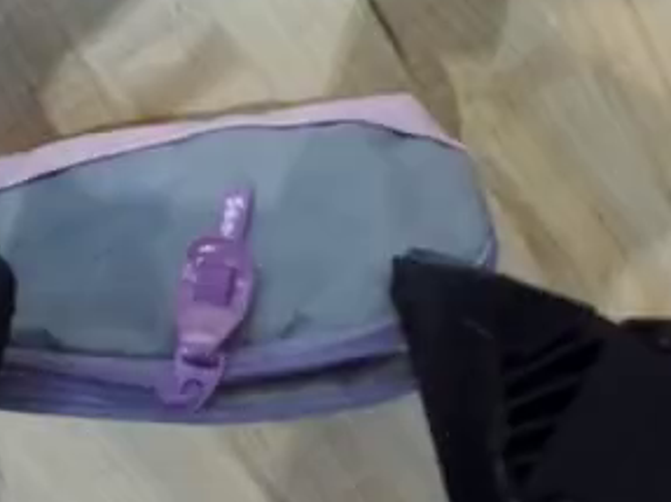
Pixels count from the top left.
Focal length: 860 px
How far back from the lens is the bag at (305, 213) in inches? Use a full sentence.
From the lens, the bag at (305, 213) is about 9.2 inches away.

From where the camera is, is the point at (153, 328) the more distant one compared to the point at (335, 89)? Write 1 for yes and 0 for no.
0

Need depth of the point at (468, 197) from the camera. [inches] Use a full sentence.
The point at (468, 197) appears at a camera distance of 9.8 inches.

How far from the point at (468, 197) is the bag at (305, 213) in inches? Use a full sentence.
The bag at (305, 213) and the point at (468, 197) are 1.9 inches apart.

What distance separates the point at (400, 129) from the camera in inches? Use a full sentence.
The estimated depth of the point at (400, 129) from the camera is 10.5 inches.

